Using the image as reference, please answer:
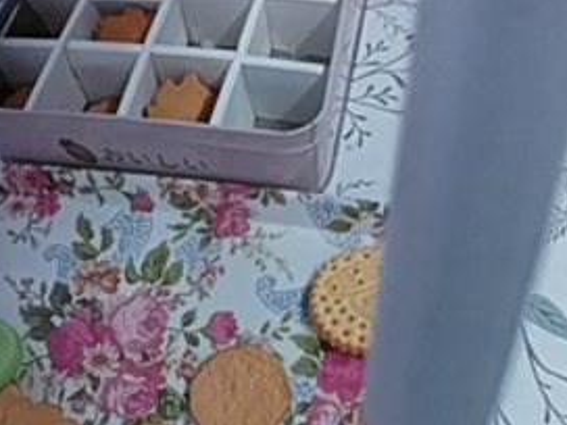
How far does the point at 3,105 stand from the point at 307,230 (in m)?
0.171

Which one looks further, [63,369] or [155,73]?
[155,73]

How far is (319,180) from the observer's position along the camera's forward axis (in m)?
0.327

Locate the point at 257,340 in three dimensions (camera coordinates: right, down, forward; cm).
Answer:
(-1.2, 5.5, 30.5)

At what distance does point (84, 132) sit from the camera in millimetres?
316

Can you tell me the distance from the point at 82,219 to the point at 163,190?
4.5cm

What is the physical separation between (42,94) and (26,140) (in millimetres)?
26

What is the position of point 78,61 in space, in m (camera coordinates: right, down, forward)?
(-0.101, -0.075, 0.338)

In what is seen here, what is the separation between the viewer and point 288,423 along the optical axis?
0.941ft

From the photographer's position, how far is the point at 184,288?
0.320 m

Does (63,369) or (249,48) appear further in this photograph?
(249,48)

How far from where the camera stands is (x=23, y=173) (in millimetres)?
345

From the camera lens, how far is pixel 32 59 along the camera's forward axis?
340 millimetres

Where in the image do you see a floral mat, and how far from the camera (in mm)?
(132, 317), 314 mm

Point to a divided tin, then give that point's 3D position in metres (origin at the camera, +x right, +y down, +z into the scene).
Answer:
[184, 153], at (-0.044, -0.027, 0.318)

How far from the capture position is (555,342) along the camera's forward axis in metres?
0.297

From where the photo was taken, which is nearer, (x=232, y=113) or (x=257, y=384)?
(x=257, y=384)

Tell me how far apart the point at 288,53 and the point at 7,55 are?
0.143 metres

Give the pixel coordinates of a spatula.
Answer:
[497, 169]

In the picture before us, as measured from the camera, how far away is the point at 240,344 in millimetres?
297
